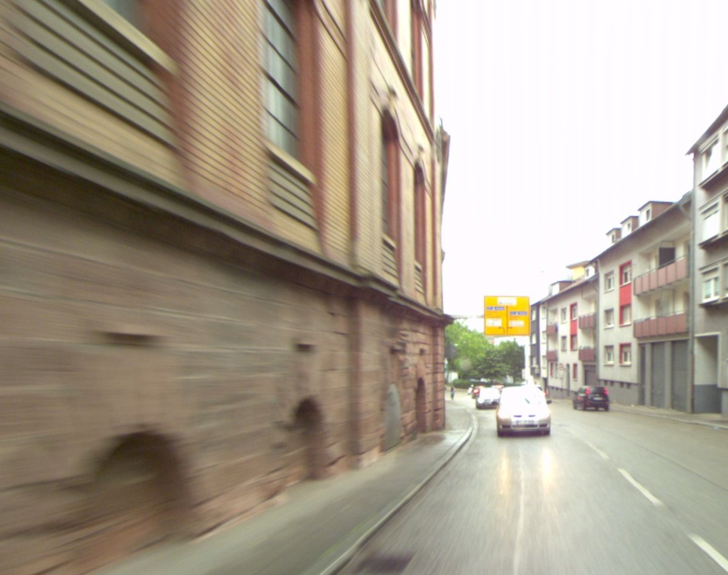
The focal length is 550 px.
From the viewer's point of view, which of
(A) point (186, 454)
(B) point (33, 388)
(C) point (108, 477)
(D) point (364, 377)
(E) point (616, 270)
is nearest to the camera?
(B) point (33, 388)

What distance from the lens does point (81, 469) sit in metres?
4.36

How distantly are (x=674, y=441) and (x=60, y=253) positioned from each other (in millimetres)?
13545

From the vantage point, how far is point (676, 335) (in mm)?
25911

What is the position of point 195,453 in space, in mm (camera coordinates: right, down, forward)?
(-1497, 1579, 5627)

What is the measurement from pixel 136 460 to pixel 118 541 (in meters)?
0.70

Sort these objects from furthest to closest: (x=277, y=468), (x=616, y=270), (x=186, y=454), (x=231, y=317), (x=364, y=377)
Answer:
(x=616, y=270) → (x=364, y=377) → (x=277, y=468) → (x=231, y=317) → (x=186, y=454)

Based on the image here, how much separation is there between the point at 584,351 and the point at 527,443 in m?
32.1

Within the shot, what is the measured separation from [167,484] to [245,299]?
213 cm

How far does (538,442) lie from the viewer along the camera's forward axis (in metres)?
13.9

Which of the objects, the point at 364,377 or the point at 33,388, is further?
the point at 364,377

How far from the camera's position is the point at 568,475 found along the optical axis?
349 inches

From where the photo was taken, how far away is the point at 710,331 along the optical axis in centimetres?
2175

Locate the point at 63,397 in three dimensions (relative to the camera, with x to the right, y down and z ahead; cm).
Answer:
(-188, 78, 432)

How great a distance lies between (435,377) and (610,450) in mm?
6716

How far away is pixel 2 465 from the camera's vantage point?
153 inches

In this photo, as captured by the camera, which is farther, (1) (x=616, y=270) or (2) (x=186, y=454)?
(1) (x=616, y=270)

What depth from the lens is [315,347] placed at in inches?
335

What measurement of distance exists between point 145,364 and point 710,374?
84.3 feet

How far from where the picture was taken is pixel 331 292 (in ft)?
28.8

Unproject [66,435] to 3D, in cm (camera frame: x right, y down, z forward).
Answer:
(-190, 104, 434)

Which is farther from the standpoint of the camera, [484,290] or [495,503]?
[484,290]

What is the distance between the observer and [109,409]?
4676 mm
